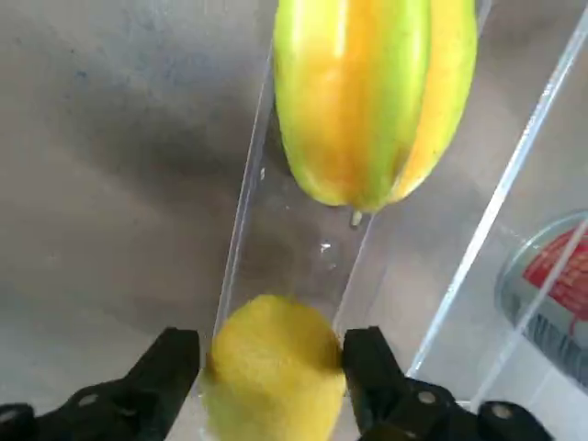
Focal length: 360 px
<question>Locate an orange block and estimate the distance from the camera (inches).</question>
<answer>Not found</answer>
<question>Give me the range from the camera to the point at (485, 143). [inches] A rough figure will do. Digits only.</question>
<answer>7</answer>
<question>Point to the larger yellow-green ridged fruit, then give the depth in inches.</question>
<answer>(372, 91), 4 in</answer>
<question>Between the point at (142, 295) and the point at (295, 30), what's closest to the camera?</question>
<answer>point at (295, 30)</answer>
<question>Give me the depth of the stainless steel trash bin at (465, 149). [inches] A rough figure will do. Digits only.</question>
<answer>Not in frame</answer>
